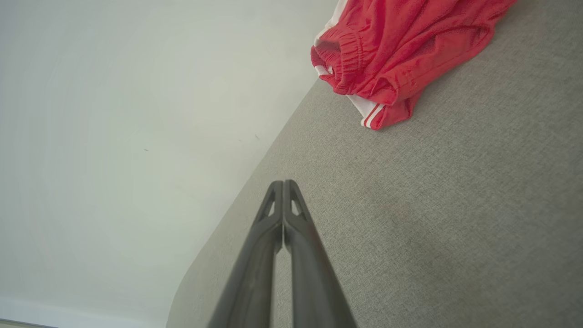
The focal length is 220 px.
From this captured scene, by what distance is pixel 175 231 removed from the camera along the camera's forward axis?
2.508ft

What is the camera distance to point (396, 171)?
7.90 inches

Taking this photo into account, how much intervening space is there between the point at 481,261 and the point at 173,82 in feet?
2.113

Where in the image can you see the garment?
(401,50)

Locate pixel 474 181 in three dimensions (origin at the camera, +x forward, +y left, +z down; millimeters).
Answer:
(148, -123, 0)

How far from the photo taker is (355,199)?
0.749 feet

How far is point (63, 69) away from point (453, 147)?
704mm

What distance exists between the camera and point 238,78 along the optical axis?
1.813ft

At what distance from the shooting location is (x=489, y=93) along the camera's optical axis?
6.36 inches

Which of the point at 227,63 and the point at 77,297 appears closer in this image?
the point at 227,63

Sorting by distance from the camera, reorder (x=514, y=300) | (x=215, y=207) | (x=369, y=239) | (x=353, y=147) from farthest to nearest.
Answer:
1. (x=215, y=207)
2. (x=353, y=147)
3. (x=369, y=239)
4. (x=514, y=300)

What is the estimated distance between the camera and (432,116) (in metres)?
0.195

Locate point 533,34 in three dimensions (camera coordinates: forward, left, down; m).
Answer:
(0.151, -0.175, -0.107)

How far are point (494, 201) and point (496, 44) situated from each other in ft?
0.440

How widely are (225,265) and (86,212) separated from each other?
598mm

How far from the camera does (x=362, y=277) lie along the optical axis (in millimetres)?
186

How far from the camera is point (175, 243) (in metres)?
0.793

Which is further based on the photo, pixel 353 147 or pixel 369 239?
pixel 353 147
